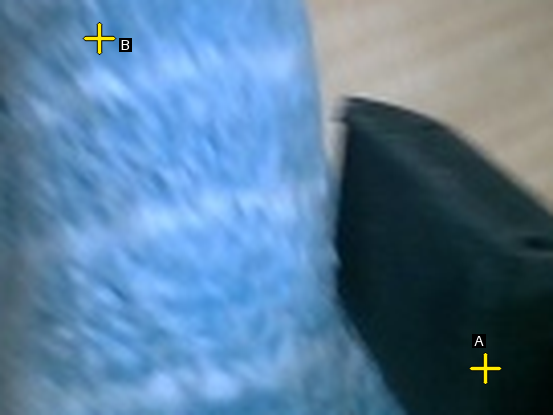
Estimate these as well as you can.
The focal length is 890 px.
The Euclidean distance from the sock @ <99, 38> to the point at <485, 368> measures 4 cm.
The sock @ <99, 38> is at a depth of 7 cm.
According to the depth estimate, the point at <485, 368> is 8 cm from the camera.
